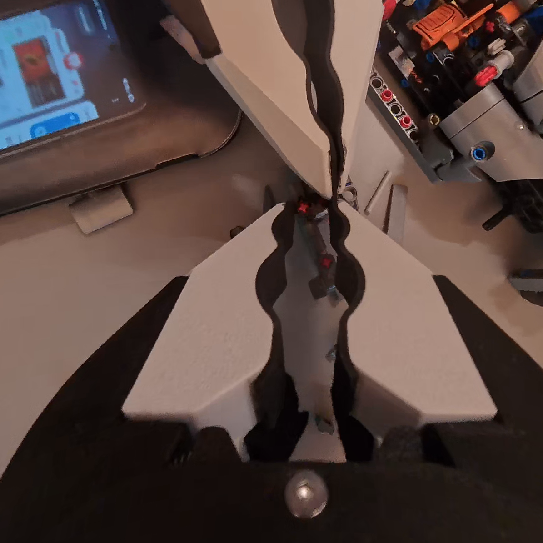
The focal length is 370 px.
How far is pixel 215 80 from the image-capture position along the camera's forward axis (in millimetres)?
161

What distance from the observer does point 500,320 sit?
17.7 cm

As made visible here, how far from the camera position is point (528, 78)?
0.396ft

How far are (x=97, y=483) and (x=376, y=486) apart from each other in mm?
40

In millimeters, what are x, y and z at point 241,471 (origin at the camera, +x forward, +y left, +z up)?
(55, 3, -28)

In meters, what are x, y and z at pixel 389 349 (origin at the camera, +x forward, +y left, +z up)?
(0.074, -0.025, -0.016)

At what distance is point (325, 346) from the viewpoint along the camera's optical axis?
17.9 cm

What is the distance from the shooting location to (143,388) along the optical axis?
0.236 ft

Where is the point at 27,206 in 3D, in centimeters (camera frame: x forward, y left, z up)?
(16.8, 10.2, 2.9)

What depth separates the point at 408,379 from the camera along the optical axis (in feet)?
0.224

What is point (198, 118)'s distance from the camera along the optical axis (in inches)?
6.40

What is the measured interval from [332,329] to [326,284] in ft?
0.141

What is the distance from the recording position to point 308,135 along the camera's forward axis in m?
0.115

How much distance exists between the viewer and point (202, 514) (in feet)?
0.169
